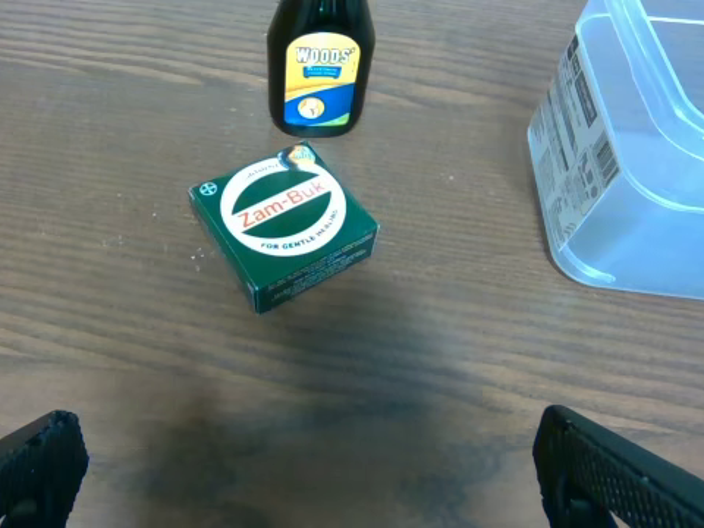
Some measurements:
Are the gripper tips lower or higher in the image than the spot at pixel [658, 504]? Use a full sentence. In the image, the gripper tips appear higher than the spot at pixel [658, 504].
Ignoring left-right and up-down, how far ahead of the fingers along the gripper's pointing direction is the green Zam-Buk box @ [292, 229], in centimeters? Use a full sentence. Moving straight along its axis, the tool tip reaches the level of the green Zam-Buk box @ [292, 229] after 12.4 cm.
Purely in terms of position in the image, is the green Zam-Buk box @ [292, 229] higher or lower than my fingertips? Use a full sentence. In the image, the green Zam-Buk box @ [292, 229] appears higher than the fingertips.
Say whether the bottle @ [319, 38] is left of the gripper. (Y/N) N
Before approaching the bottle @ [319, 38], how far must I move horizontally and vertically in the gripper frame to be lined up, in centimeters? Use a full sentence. The alignment correction needed for the bottle @ [319, 38] in the tool frame is 1.0 cm right and 6.9 cm up.
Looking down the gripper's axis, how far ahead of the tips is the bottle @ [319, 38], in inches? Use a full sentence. The approach depth from the fingertips to the bottle @ [319, 38] is about 6.9 in.
